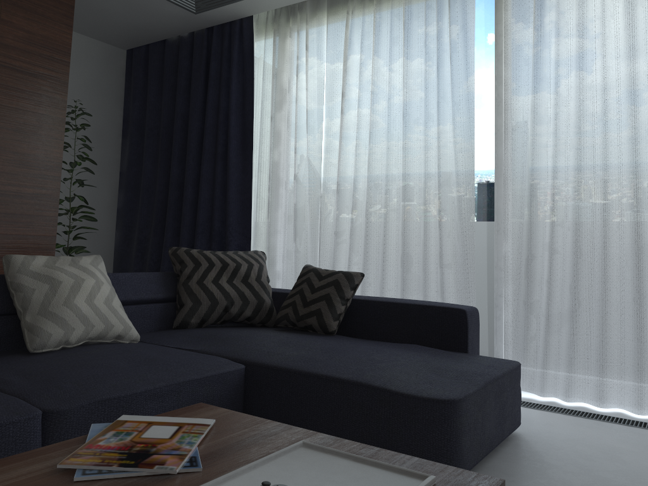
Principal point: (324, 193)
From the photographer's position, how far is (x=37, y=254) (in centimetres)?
343

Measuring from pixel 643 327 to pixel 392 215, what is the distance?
5.01 feet

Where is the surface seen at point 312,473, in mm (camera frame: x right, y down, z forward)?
(-21, 514, 1025)

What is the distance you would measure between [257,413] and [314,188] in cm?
202

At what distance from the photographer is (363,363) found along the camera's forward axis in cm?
217

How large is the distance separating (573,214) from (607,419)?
1.01 m

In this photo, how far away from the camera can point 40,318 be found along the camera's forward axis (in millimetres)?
2194

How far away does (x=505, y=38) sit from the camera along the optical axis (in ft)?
10.7

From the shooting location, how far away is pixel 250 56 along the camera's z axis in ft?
14.4

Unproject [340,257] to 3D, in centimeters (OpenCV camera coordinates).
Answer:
(11, 44, 380)

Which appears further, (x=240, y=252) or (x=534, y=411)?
(x=240, y=252)

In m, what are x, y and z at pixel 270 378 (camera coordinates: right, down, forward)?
(-0.21, 0.72, 2.18)

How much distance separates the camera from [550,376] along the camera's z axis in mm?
2954

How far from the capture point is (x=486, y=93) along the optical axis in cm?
346

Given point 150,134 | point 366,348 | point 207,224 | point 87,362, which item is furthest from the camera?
point 150,134

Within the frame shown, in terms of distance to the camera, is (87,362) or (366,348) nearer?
(87,362)

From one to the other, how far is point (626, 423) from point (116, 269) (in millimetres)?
4090

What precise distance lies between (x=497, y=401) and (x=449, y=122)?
1839 millimetres

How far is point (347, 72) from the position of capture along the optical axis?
12.7 ft

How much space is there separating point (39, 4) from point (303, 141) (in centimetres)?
191

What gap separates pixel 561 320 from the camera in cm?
297

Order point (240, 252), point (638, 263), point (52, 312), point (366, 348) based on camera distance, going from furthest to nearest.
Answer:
point (240, 252) > point (638, 263) > point (366, 348) > point (52, 312)

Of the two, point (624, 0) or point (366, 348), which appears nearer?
point (366, 348)
